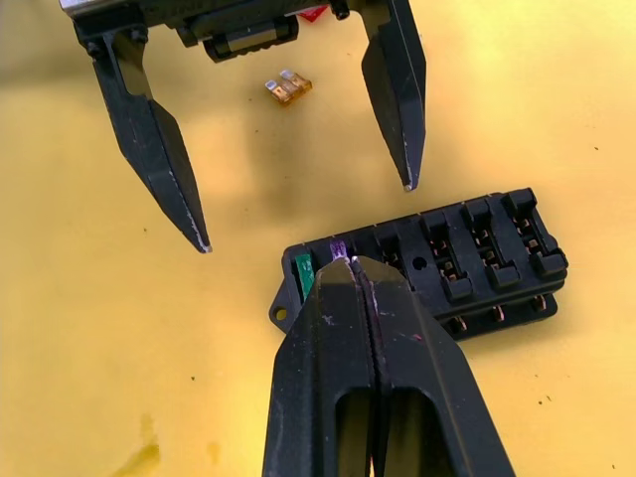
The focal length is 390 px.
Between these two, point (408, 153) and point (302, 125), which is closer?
point (408, 153)

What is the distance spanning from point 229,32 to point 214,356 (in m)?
0.122

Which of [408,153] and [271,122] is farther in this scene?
[271,122]

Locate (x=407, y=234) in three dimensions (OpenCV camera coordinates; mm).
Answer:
(30, -1, 133)

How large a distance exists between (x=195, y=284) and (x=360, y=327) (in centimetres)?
11.1

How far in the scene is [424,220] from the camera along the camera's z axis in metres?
0.131

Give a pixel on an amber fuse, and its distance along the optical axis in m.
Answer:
[289, 89], 0.183 m

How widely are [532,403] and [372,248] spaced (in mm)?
77

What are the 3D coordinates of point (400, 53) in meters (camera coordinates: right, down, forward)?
(0.026, -0.059, 0.123)

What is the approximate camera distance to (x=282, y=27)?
14.1 centimetres

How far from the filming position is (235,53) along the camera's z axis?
145mm

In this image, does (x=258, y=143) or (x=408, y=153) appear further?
(x=258, y=143)

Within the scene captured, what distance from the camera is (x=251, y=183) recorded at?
174 mm

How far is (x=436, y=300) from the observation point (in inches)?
4.88

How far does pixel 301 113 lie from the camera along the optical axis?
0.184m

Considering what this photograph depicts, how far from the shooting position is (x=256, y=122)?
185 millimetres

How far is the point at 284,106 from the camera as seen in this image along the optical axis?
7.33 inches

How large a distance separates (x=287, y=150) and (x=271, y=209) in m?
0.030
